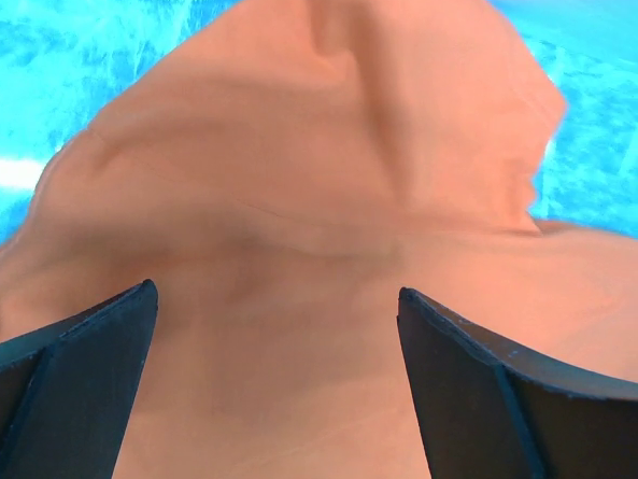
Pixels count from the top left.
Input: How big is the sideways gap from the hand to the orange cloth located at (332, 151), and which way?
(1) right: 2.3 cm (2) left: 2.3 cm
Output: 1
Input: If the gripper moves 3 cm in the direction it points, is it still short of the orange cloth, or not?
(1) No (2) Yes
Output: 2
